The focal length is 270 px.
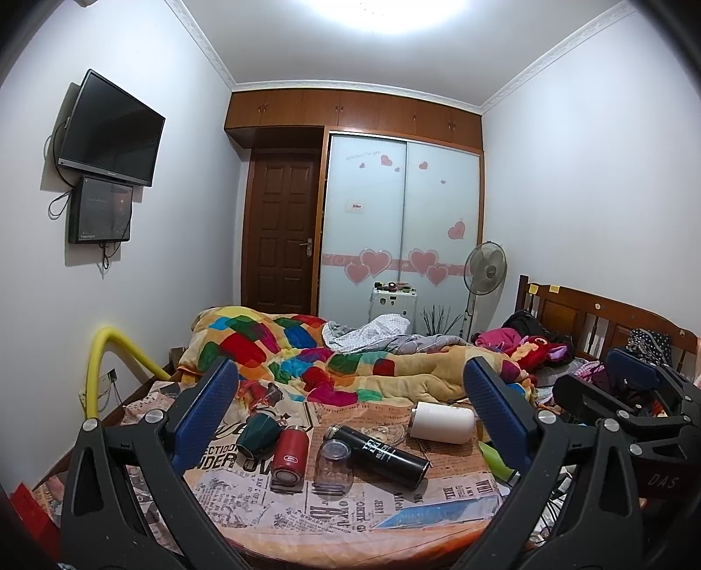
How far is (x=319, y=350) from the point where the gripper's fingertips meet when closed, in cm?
99.2

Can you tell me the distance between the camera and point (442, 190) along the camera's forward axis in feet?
7.470

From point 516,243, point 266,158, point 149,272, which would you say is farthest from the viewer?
point 266,158

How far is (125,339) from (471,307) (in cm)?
242.7

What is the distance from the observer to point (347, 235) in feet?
7.635

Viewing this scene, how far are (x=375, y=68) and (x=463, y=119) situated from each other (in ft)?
3.344

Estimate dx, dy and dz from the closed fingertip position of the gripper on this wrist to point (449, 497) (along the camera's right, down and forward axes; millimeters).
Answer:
(176, 345, 210)

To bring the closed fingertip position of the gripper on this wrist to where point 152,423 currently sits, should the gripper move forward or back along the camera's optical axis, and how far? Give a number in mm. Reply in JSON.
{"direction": "back", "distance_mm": 71}

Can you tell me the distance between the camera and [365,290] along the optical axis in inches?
94.23

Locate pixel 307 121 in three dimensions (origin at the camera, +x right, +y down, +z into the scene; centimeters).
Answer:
(-38.9, -146.2, 210.8)

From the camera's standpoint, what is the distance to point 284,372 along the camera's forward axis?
0.950 meters

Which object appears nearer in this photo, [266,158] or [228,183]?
[228,183]

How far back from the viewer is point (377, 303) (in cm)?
207.8

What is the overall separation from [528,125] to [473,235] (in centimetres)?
118.2

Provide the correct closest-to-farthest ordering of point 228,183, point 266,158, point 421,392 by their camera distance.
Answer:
point 421,392 → point 228,183 → point 266,158

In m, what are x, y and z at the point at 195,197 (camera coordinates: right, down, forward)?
(-1.240, -0.688, 1.821)

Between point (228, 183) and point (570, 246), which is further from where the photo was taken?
point (228, 183)

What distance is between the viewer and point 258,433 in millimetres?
430

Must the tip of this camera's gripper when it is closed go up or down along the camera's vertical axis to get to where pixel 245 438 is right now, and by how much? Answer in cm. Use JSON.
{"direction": "down", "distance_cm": 25.5}

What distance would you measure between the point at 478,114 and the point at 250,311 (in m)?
2.719

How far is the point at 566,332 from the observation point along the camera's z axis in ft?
3.718

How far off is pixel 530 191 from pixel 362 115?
5.171 ft

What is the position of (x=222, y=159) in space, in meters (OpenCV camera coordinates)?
(-1.235, -1.190, 2.197)

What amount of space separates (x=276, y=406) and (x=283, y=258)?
2.361 meters

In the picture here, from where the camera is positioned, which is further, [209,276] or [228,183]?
[228,183]

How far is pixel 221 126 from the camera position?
6.543ft

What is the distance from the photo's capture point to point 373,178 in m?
2.255
